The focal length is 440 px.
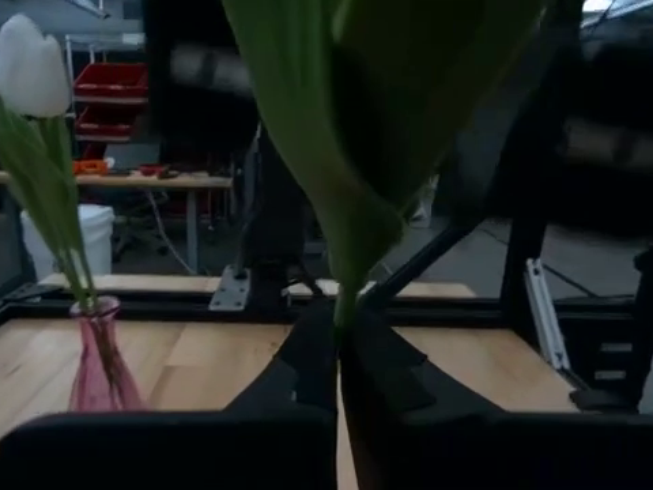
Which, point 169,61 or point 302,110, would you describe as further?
point 169,61

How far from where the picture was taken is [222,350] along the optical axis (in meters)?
0.550

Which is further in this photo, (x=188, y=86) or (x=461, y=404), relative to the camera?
(x=188, y=86)

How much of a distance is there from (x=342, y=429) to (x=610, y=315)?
1.615 feet

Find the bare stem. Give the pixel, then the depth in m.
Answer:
(340,316), 0.093 m

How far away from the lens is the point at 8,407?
0.416 m

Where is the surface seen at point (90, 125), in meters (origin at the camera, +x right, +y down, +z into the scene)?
(-1.744, -0.879, 3.155)

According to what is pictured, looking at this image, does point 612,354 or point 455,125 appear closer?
point 455,125

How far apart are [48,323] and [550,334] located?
0.678m

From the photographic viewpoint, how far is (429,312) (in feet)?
2.163

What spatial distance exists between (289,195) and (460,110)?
0.512 meters

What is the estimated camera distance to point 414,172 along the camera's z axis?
0.079 meters

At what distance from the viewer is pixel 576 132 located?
14.8 centimetres

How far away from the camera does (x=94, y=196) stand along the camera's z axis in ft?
8.903

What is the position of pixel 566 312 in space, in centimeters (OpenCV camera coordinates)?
(36.0, 10.1, 67.6)

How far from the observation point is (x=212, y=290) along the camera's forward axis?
0.697m

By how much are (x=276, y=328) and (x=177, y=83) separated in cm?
49.1

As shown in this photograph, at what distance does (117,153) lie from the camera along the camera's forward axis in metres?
2.765
